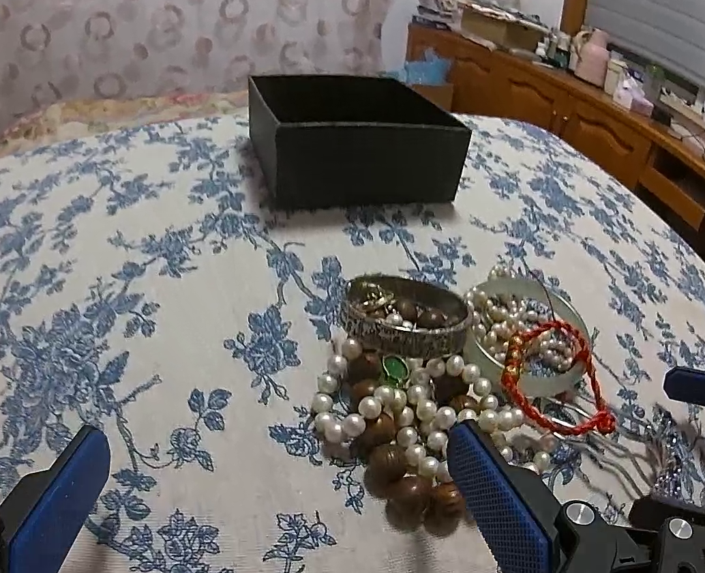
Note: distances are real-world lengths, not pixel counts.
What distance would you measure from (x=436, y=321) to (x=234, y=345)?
8.7 cm

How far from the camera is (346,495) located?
131 mm

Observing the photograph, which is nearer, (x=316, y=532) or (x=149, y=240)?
(x=316, y=532)

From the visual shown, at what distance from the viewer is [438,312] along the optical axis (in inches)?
7.27

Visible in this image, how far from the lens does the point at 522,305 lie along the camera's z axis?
21.1 cm

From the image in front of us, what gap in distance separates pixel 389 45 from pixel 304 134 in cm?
226.5

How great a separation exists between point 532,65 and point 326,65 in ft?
3.548

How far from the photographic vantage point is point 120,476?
0.389 feet

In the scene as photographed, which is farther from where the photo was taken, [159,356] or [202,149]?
[202,149]

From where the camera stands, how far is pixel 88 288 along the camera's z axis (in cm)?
18.3

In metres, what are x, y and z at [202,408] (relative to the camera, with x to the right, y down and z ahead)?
(-0.056, 0.046, 0.146)

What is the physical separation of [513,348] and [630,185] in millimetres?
1365

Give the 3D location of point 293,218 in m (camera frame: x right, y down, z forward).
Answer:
(-0.035, -0.041, 0.250)

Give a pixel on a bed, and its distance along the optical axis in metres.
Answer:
(144, 282), 0.192 metres

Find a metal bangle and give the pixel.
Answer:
(406,322)

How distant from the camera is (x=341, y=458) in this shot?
14.1 centimetres

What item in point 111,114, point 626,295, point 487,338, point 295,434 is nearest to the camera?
point 295,434

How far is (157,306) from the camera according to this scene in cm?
18.1

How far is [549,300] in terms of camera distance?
0.709 ft

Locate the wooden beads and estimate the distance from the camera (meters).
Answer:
(410, 493), 0.124 meters
